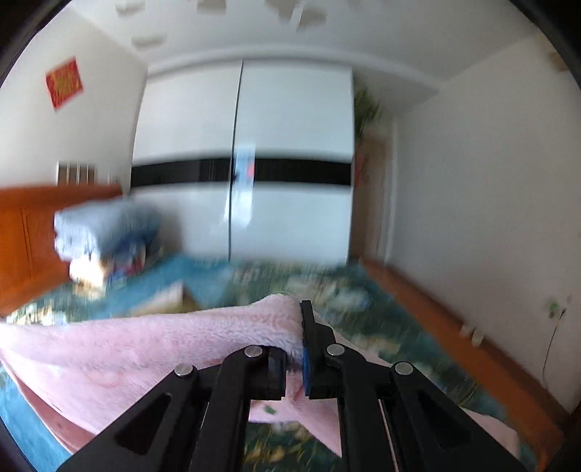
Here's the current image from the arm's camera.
Judging by eye, the spot at pixel (x=102, y=308) is 0.74 metres from the camera.
In the depth comparison of the spot at pixel (x=381, y=125) and the spot at pixel (x=466, y=254), the closer one is the spot at pixel (x=466, y=254).
From where the picture was taken, the spot at pixel (x=156, y=87) is about 1.54 metres away.
Between the spot at pixel (x=399, y=286) and the spot at pixel (x=141, y=147), the distance is 2.48 metres.
In terms of distance to the camera, between the spot at pixel (x=399, y=286) and the spot at pixel (x=217, y=188) the larger belongs to the spot at pixel (x=217, y=188).
The spot at pixel (x=141, y=147) sits 1.68 metres from the camera.
Measured in 3D, the distance from the spot at pixel (x=156, y=87) to the spot at pixel (x=217, y=188) is 1.40 metres.
